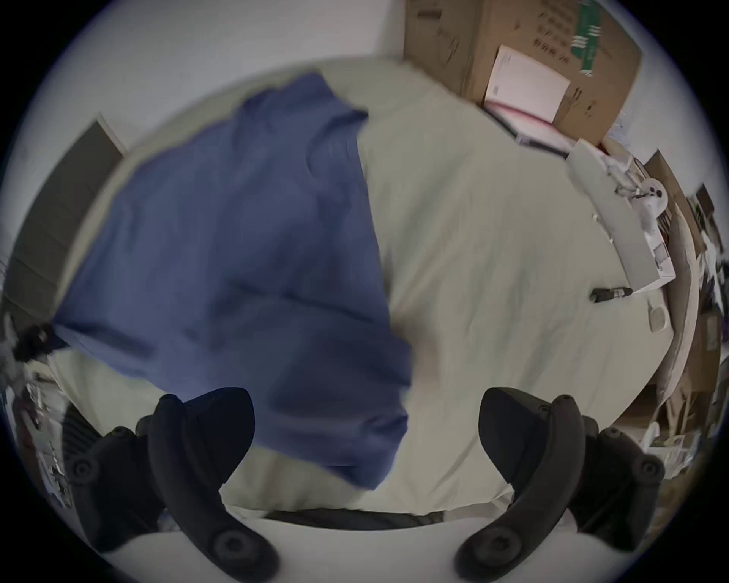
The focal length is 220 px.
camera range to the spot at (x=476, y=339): 142 millimetres
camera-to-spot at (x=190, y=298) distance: 201 millimetres
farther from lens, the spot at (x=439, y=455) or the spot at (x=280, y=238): The spot at (x=280, y=238)
